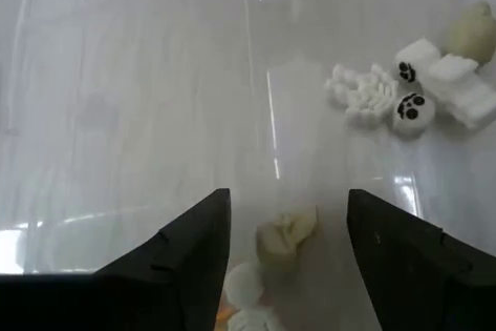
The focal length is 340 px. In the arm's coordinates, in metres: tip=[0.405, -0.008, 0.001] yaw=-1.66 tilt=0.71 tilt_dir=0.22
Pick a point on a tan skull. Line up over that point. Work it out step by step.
Tan skull: pixel (286, 236)
Spot straight below the gripper: (293, 206)
Gap right in the image ≈ -0.002 m
Gap up in the image ≈ -0.010 m
Image right, in the arm's axes = (cos(yaw), sin(yaw)) = (cos(-1.66), sin(-1.66)) = (-0.089, -0.996)
Image up, in the arm's axes = (-sin(yaw), cos(yaw)) = (0.996, -0.089)
Move = gap right × image right + gap up × image up = -0.002 × (-0.089, -0.996) + (-0.010) × (0.996, -0.089) = (-0.010, 0.003) m
New position = tip + move = (0.405, -0.008) + (-0.010, 0.003) = (0.395, -0.005) m
Distance to move = √((-0.010)² + 0.003²) = 0.010 m
Lined up before the move (within 0.02 m)? 0.010 < 0.02, so yes
